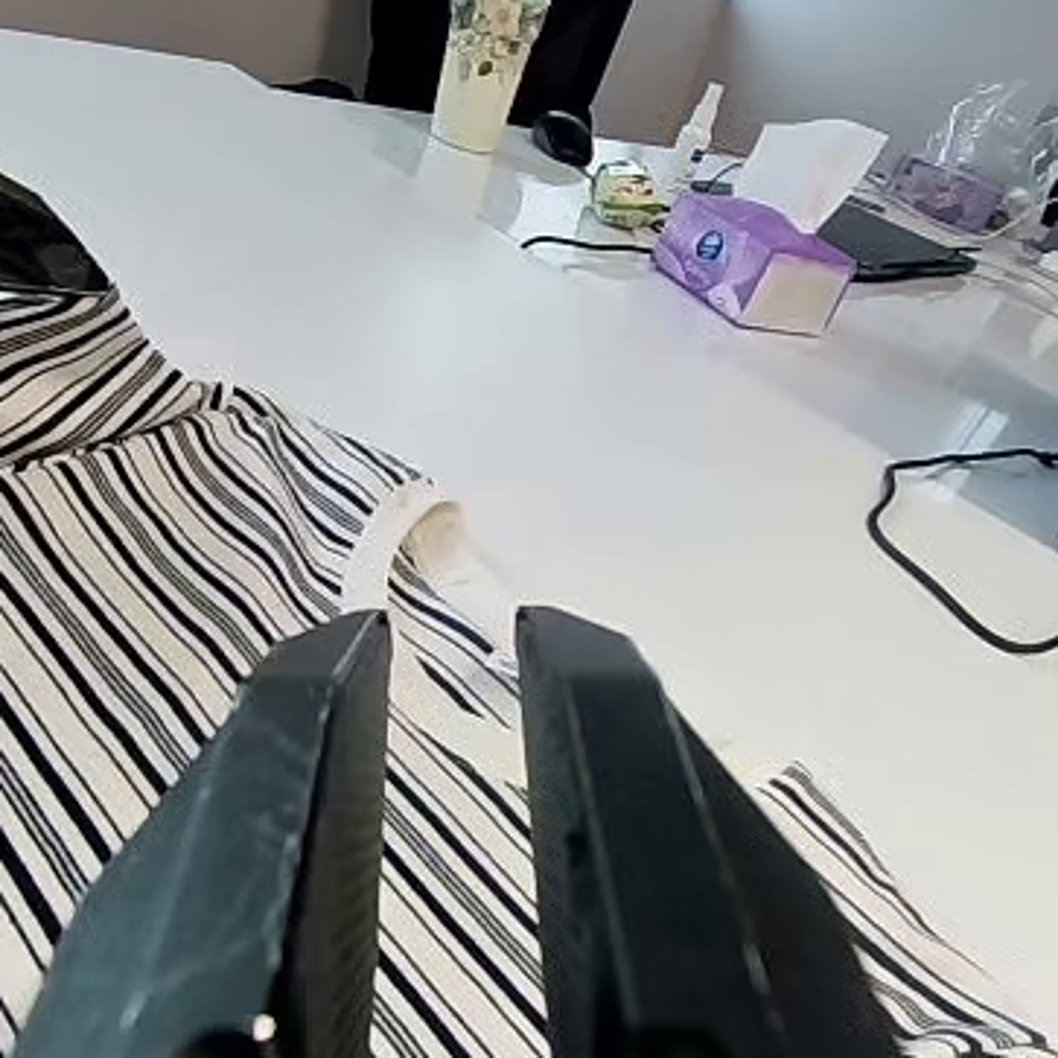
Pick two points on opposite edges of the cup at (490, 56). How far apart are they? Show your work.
Physical size ≈ 7.3 cm
Edge pixels: (447, 42), (522, 67)
Size in the image = √((522 − 447)² + (67 − 42)²) = 79 px
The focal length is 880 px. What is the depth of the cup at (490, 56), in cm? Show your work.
Distance = focal length × physical size ÷ size in the image = 880 × 7.3 ÷ 79 = 81.3 cm
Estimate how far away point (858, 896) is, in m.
0.250
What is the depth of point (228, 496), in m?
0.305
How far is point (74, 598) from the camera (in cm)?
25.5
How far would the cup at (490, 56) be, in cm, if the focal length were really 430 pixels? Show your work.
Distance = focal length × physical size ÷ size in the image = 430 × 7.3 ÷ 79 = 39.7 cm
